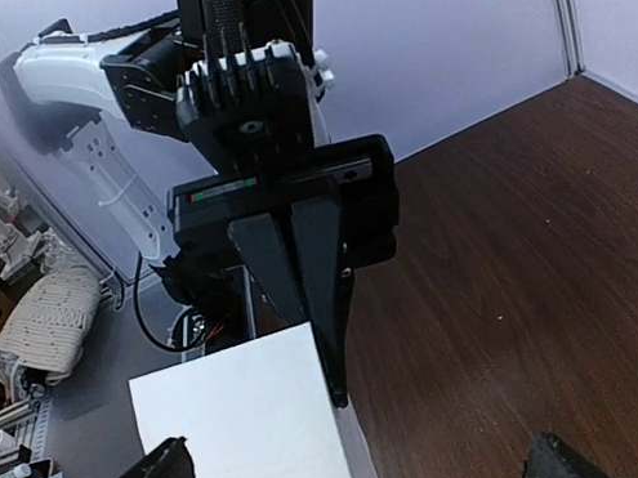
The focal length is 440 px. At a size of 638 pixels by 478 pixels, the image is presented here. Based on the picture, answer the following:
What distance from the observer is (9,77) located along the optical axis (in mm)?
333

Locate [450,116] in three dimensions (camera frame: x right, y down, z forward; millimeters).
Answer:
(238, -224, 752)

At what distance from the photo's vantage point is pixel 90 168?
1.444 feet

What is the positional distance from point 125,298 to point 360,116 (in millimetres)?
559

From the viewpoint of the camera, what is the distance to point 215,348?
585 mm

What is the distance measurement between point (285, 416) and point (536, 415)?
0.313 metres

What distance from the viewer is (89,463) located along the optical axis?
540 millimetres

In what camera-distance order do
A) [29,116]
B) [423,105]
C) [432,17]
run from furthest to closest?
1. [423,105]
2. [432,17]
3. [29,116]

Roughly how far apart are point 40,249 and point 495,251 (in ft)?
4.195

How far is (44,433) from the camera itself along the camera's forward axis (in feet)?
2.064

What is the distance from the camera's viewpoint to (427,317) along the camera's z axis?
485 mm

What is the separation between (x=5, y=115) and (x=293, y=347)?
0.720 meters

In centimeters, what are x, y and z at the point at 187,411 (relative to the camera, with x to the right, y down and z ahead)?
(-5.2, 6.8, 15.8)

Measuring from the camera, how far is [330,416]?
139mm

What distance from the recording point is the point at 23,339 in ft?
2.277

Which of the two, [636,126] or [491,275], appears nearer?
[491,275]

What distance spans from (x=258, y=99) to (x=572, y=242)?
0.472 meters

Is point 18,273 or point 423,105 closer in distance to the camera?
point 423,105

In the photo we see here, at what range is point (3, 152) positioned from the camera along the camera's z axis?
62.0cm

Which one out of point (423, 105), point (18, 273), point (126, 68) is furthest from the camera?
point (18, 273)

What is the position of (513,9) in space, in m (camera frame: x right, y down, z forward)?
(0.339, -0.409, 0.649)

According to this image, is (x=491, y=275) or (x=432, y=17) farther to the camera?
(x=432, y=17)

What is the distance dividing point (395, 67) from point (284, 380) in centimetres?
64.3
